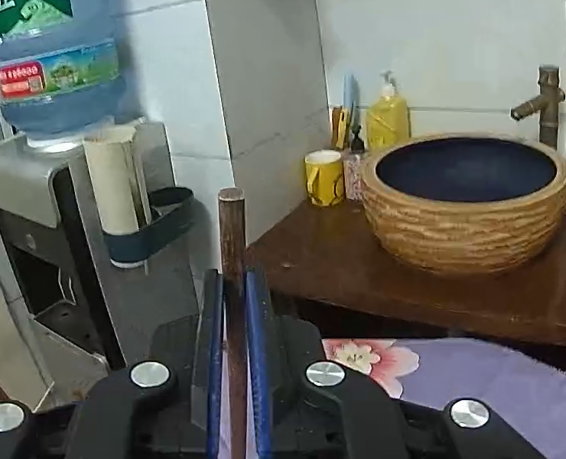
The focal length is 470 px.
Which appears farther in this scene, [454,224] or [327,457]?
[454,224]

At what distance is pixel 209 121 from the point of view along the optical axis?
843 mm

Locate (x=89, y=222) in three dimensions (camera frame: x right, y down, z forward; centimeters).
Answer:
(-33.9, -0.6, 78.2)

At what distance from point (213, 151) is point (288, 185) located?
22.1 cm

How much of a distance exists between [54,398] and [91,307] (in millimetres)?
525

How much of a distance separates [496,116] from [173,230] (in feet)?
2.371

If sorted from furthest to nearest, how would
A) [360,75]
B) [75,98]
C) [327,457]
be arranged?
[360,75]
[75,98]
[327,457]

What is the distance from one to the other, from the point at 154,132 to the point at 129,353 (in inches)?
18.26

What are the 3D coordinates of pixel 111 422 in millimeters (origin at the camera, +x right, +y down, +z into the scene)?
(-26, 31, 66)

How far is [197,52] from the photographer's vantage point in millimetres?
785

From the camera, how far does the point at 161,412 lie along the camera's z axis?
0.245 feet

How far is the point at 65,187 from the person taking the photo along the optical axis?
0.727m

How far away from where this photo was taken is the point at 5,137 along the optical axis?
95.0 cm

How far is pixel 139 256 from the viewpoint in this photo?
792 millimetres

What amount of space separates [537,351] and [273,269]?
0.476 metres

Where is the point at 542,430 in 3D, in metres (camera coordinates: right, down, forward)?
(0.290, 0.231, 0.432)

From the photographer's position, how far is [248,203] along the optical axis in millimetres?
926

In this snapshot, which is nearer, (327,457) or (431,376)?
(327,457)

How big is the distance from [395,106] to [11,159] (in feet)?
2.661

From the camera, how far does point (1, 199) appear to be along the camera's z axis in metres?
0.824

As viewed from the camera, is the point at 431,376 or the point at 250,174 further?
the point at 250,174

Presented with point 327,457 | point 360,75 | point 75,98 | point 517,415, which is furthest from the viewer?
point 360,75

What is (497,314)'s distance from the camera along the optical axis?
63.8 centimetres
